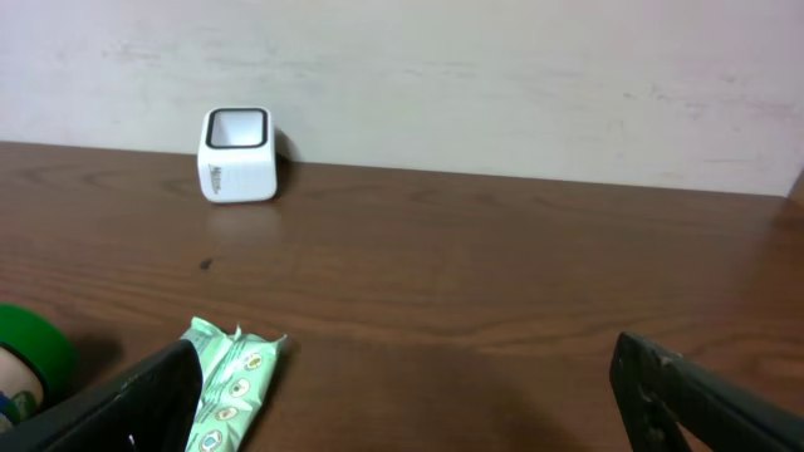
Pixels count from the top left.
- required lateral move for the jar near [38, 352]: left
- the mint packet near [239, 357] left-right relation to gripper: left
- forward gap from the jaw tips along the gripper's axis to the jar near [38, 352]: 4 in
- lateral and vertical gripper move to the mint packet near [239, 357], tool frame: 4 in to the left / 5 in down
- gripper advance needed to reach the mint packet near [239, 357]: 5 in
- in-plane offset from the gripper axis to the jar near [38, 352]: 8 in to the left / 4 in down
